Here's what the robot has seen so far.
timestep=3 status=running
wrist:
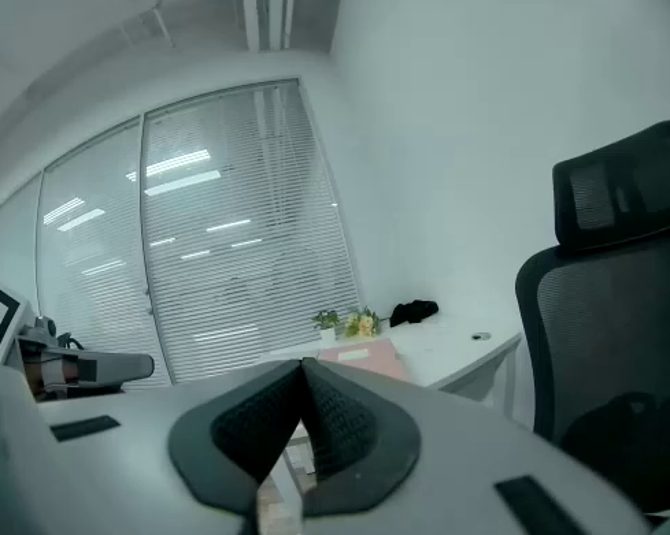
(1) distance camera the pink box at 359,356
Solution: 57.6 cm.
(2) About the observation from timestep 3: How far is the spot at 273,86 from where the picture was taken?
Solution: 104.2 cm.
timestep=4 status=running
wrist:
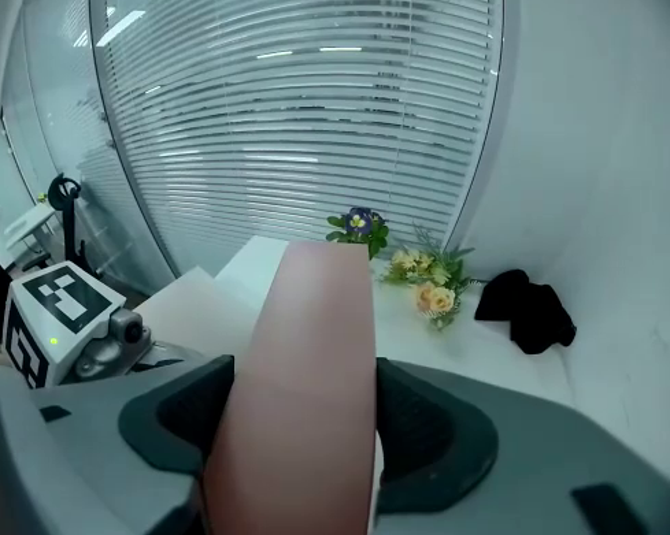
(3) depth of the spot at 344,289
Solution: 10.9 cm.
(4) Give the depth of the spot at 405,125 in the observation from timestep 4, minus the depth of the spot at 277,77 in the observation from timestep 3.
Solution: -67.1 cm.
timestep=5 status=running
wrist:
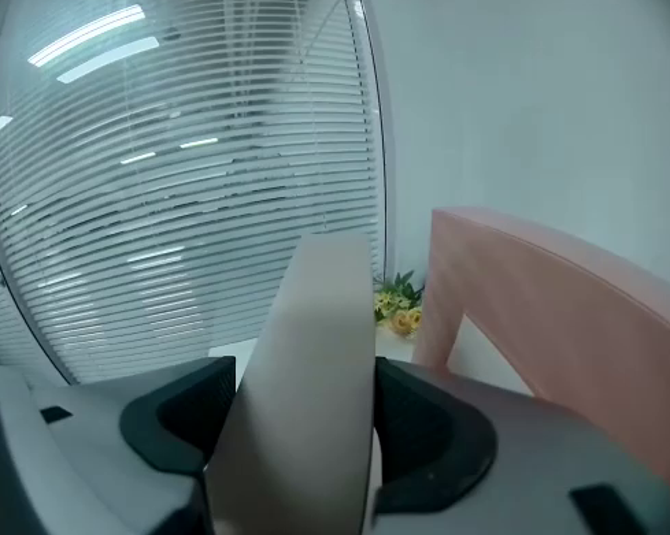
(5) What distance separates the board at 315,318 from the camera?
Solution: 10.2 cm.
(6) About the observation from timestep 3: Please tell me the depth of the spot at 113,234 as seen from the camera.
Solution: 75.9 cm.
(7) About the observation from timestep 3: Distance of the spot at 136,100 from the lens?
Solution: 77.7 cm.
